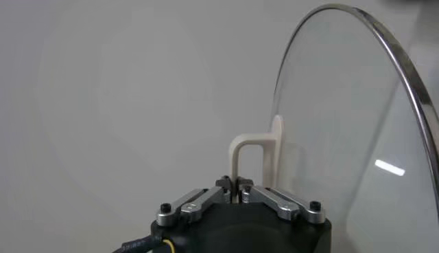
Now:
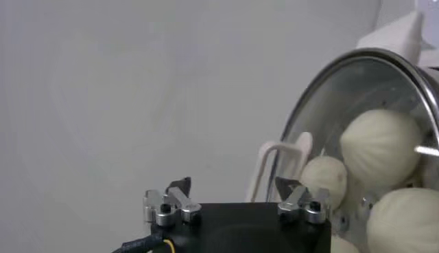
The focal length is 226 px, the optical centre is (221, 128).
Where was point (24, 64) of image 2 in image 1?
out of view
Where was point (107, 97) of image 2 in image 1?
out of view
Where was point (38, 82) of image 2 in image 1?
out of view
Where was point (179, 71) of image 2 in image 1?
out of view
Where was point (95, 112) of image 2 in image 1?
out of view
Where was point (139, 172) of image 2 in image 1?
[187, 14]
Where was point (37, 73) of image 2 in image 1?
out of view
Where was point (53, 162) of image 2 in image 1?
[92, 10]
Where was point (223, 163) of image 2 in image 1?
out of view
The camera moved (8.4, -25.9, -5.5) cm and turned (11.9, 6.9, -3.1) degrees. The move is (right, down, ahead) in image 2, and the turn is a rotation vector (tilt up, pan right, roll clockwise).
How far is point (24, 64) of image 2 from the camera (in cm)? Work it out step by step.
Same point in image 1: out of view, so can't triangulate
Depth by eye ≈ 53.0 cm
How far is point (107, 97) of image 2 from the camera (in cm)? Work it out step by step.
Same point in image 1: out of view, so can't triangulate
Depth by eye ≈ 54.8 cm
